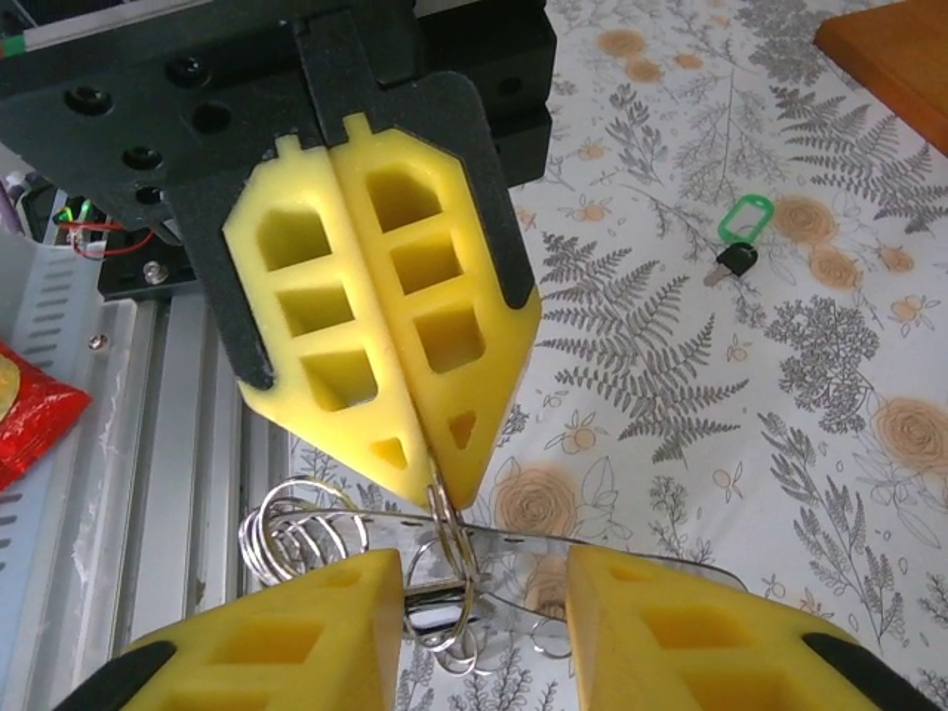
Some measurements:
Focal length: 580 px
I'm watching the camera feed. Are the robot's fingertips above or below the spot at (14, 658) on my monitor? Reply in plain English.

In the photo, the robot's fingertips are above the spot at (14, 658).

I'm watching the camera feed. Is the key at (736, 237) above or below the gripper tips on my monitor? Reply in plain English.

The key at (736, 237) appears above the gripper tips in the camera image.

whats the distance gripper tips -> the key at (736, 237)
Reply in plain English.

Around 32.0 cm to the key at (736, 237).

